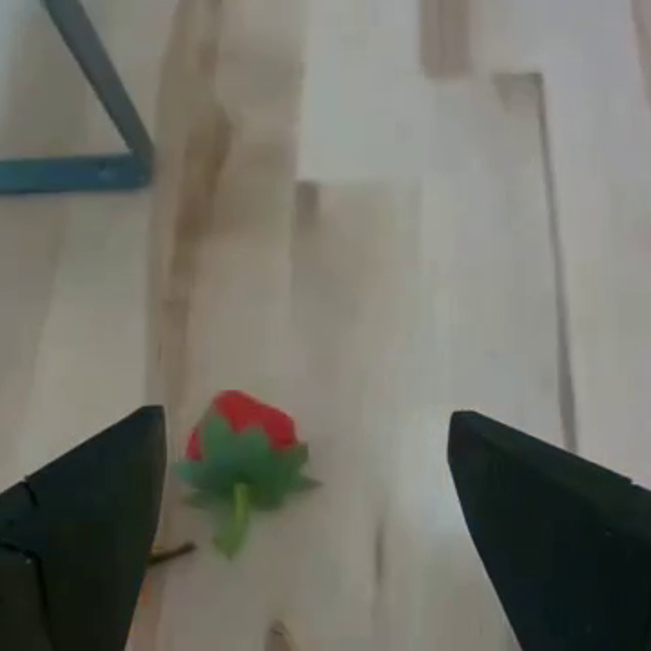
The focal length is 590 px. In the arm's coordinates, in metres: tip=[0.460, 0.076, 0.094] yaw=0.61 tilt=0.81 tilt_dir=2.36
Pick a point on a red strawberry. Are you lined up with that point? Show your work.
Red strawberry: pixel (247, 414)
Where the gripper would land, going straight down: (337, 499)
Error right in the image ~ -0.021 m
Error up in the image ~ 0.018 m
Image right, in the arm's axes = (cos(yaw), sin(yaw)) = (cos(0.61), sin(0.61)) = (0.820, 0.573)
Image up, in the arm's axes = (-sin(yaw), cos(yaw)) = (-0.573, 0.820)
Move = error right * image right + error up * image up = -0.021 * (0.820, 0.573) + 0.018 * (-0.573, 0.820) = (-0.028, 0.003) m
New position = tip + move = (0.460, 0.076) + (-0.028, 0.003) = (0.432, 0.079) m
Length of the move = sqrt((-0.028)**2 + 0.003**2) = 0.028 m
Lined up (within 0.02 m)? 0.028 >= 0.02, so no
